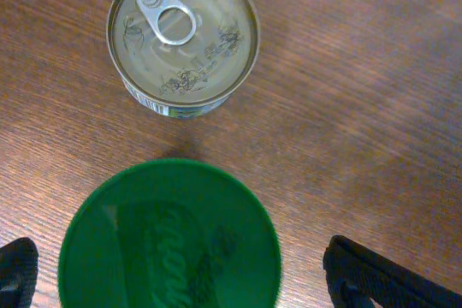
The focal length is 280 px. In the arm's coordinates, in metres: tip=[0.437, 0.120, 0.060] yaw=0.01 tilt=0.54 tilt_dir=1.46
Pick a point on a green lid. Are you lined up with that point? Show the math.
Green lid: at (169, 244)
Spot straight below the gripper: (187, 252)
Offset right in the picture ≈ -0.006 m
Offset up in the picture ≈ 0.005 m
Picture right, in the arm's axes = (cos(yaw), sin(yaw)) = (cos(0.01), sin(0.01)) = (1.000, 0.010)
Picture up, in the arm's axes = (-sin(yaw), cos(yaw)) = (-0.010, 1.000)
Move = offset right · picture right + offset up · picture up = -0.006 · (1.000, 0.010) + 0.005 · (-0.010, 1.000) = (-0.006, 0.005) m
New position = tip + move = (0.437, 0.120) + (-0.006, 0.005) = (0.431, 0.125) m
Length of the move = √((-0.006)² + 0.005²) = 0.008 m
Lined up (within 0.02 m)? 0.008 < 0.02, so yes
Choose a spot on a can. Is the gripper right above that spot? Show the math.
Can: at (185, 42)
Spot straight below the gripper: (187, 252)
Offset right in the picture ≈ 0.001 m
Offset up in the picture ≈ 0.093 m
Picture right, in the arm's axes = (cos(yaw), sin(yaw)) = (cos(0.01), sin(0.01)) = (1.000, 0.010)
Picture up, in the arm's axes = (-sin(yaw), cos(yaw)) = (-0.010, 1.000)
Move = offset right · picture right + offset up · picture up = 0.001 · (1.000, 0.010) + 0.093 · (-0.010, 1.000) = (0.000, 0.093) m
New position = tip + move = (0.437, 0.120) + (0.000, 0.093) = (0.437, 0.213) m
Length of the move = √(0.000² + 0.093²) = 0.093 m
Lined up (within 0.02 m)? 0.093 ≥ 0.02, so no
